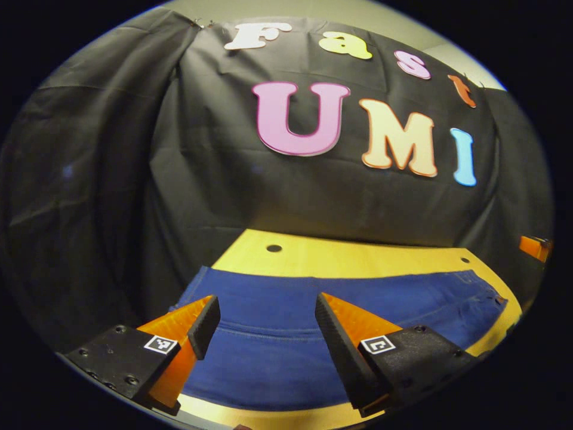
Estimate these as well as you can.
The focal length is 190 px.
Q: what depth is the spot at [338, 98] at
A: Roughly 20 in.
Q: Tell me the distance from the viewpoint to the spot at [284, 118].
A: Roughly 22 in.
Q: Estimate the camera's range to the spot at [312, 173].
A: Roughly 24 in.
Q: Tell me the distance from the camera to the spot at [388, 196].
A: Roughly 25 in.
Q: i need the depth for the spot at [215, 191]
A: Roughly 25 in.
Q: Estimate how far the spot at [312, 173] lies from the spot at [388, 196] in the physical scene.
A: Roughly 12 in.
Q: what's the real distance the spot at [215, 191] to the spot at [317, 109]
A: Roughly 19 in.
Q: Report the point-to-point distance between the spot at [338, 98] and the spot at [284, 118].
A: Roughly 8 in.
